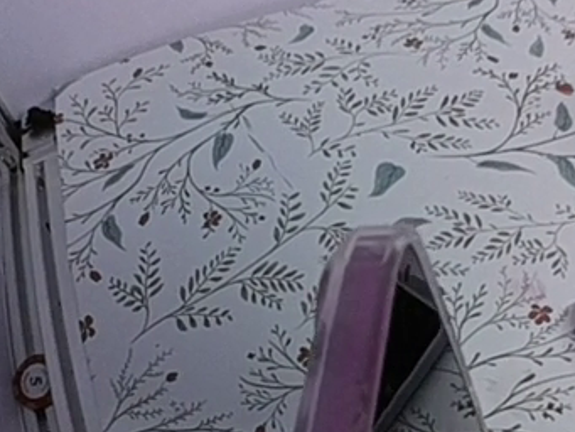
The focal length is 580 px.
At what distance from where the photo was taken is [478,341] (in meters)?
0.307

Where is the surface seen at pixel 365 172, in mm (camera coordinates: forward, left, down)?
(382, -51, -29)

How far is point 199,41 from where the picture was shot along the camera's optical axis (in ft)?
1.571

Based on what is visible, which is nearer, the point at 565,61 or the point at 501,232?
the point at 501,232

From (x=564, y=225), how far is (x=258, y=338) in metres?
0.207

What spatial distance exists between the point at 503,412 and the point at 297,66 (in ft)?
0.979

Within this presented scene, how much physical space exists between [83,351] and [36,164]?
0.187m

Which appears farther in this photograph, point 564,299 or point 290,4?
point 290,4

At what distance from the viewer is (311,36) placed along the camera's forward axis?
46.7 centimetres

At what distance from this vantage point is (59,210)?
1.344 feet

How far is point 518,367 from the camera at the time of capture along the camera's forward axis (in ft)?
0.971

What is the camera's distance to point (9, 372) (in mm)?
372

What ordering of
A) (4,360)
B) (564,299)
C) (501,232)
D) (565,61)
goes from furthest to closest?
(565,61) → (4,360) → (501,232) → (564,299)

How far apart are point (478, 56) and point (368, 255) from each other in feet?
1.324

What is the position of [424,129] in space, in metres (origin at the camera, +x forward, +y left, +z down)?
(0.399, -0.096, -0.063)

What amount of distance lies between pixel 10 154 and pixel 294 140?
0.260 metres

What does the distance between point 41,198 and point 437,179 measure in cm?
29.6

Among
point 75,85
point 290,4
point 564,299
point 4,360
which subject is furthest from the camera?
point 290,4

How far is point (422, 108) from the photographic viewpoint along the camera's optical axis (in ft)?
1.344

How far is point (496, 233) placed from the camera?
13.59 inches

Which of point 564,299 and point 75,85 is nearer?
point 564,299

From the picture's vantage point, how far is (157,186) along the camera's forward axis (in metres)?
0.395

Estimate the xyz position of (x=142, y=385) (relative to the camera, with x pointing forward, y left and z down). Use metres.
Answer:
(0.317, 0.086, 0.096)
